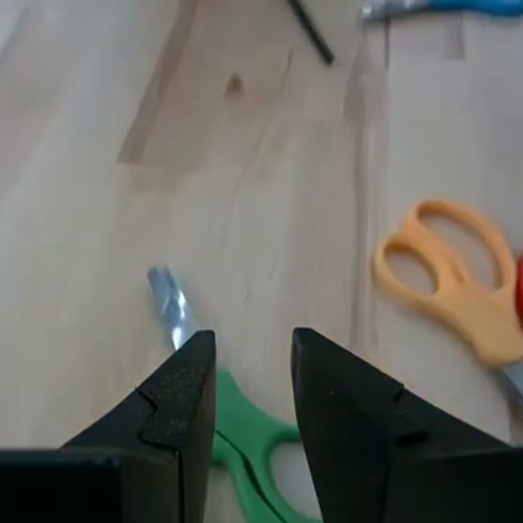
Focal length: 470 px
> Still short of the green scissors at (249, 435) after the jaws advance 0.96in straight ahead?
yes
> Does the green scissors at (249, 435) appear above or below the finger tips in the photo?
below
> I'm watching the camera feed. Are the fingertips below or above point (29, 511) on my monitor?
above
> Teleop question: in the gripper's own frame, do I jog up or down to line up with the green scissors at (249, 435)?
down
